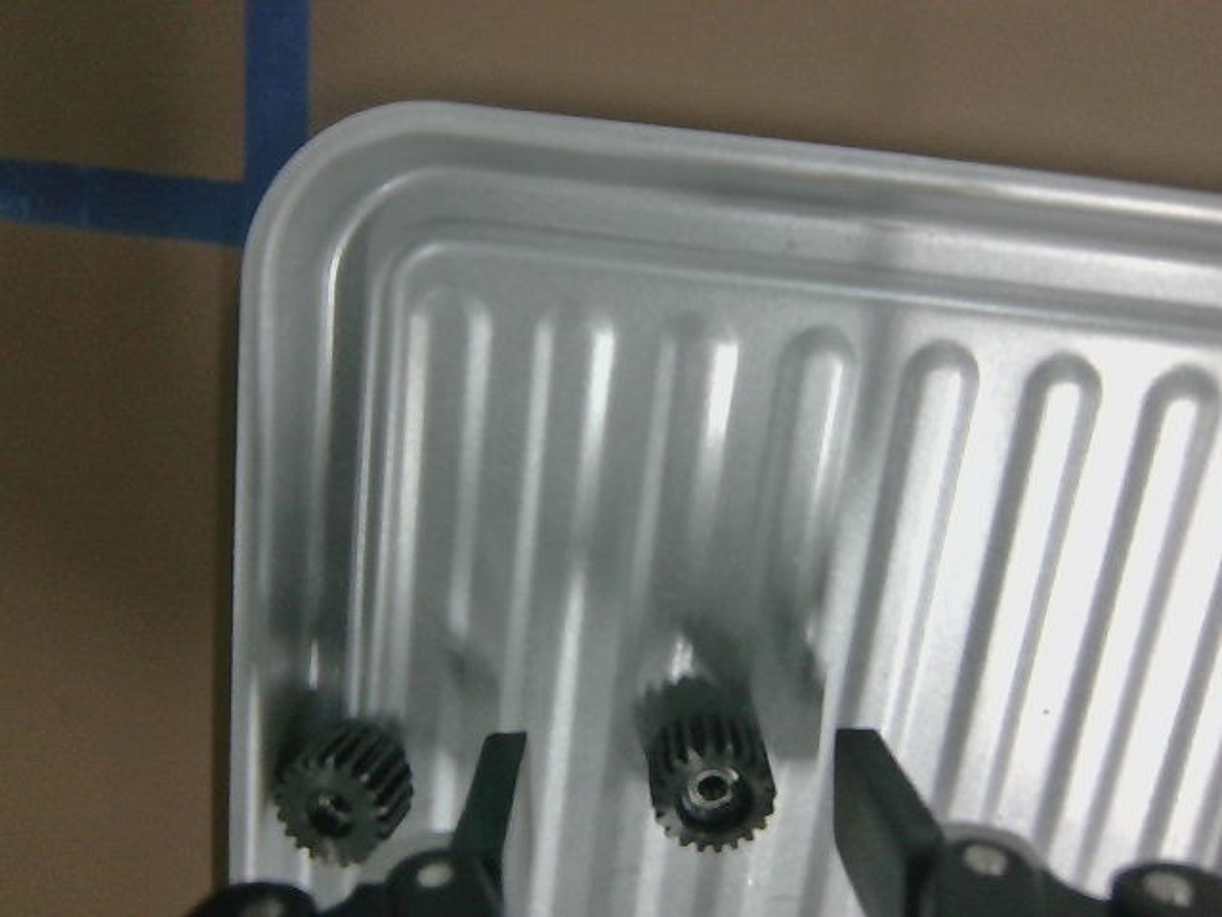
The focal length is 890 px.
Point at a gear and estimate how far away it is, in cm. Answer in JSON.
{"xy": [340, 793], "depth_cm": 15.1}
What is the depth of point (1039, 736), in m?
0.162
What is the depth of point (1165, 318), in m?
0.145
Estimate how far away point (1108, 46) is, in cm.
13.6
